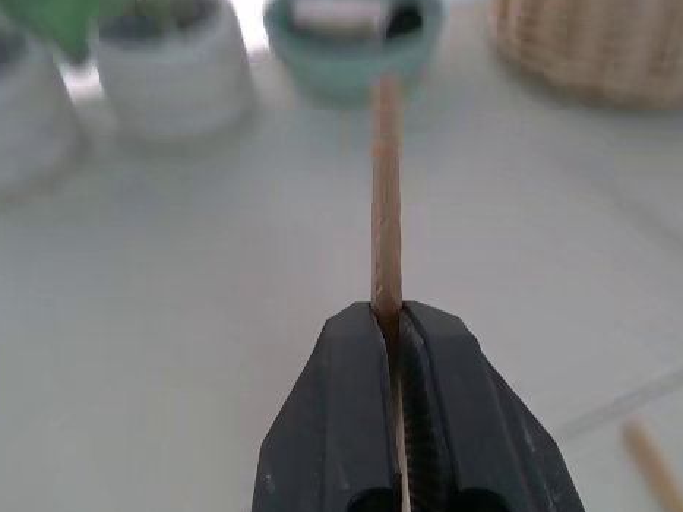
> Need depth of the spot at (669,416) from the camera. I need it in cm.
26.4 cm
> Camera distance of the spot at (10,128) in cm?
36.8 cm
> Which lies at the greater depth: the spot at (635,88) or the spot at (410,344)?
The spot at (635,88)
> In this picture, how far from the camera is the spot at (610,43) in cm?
38.1 cm
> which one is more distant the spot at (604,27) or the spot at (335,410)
The spot at (604,27)
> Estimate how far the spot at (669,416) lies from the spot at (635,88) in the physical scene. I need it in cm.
23.1 cm
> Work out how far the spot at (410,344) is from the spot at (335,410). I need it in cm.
2.0 cm
